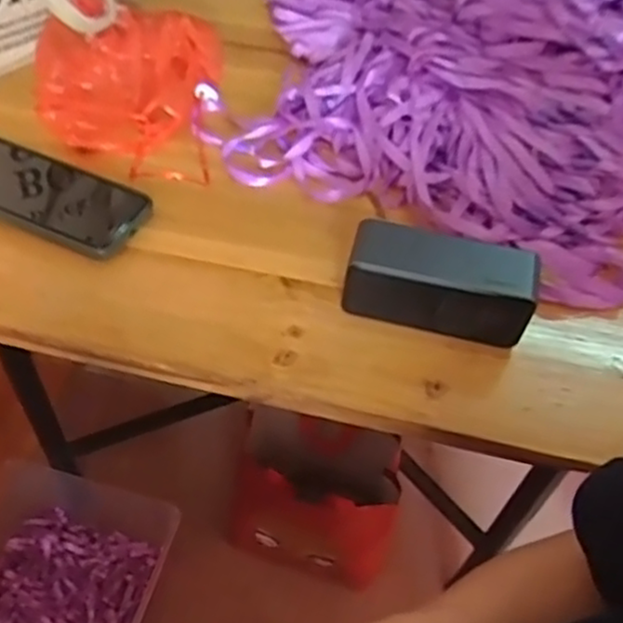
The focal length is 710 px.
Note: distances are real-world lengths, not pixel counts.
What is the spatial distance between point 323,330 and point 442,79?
26.3 centimetres

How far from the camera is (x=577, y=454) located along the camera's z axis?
18.81 inches

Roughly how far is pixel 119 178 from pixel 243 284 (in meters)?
0.15

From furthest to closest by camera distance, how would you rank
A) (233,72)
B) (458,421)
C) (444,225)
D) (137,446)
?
(137,446) > (233,72) > (444,225) > (458,421)

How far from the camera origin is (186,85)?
69.6 centimetres

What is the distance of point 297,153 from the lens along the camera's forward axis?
64.1cm

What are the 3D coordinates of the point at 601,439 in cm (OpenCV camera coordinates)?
(19.7, 8.9, 48.9)

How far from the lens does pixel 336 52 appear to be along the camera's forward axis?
0.73m

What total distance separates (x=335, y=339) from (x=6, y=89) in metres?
0.40

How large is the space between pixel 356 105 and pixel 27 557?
2.831 ft

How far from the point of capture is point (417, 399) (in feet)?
1.62

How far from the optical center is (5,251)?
0.55 meters

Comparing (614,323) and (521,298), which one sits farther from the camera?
(614,323)

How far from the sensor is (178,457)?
4.711ft

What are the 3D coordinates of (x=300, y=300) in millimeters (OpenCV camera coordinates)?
(-9, -6, 542)

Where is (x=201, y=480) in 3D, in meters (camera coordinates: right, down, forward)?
(-0.233, 0.357, 1.460)

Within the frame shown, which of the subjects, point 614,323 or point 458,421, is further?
point 614,323

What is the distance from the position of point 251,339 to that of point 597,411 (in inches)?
9.81

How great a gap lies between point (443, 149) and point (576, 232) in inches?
5.19

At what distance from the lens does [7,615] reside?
1.02 metres

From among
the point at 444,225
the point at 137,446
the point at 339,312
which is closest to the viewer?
the point at 339,312

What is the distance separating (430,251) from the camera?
0.51 m

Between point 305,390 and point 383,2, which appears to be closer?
point 305,390
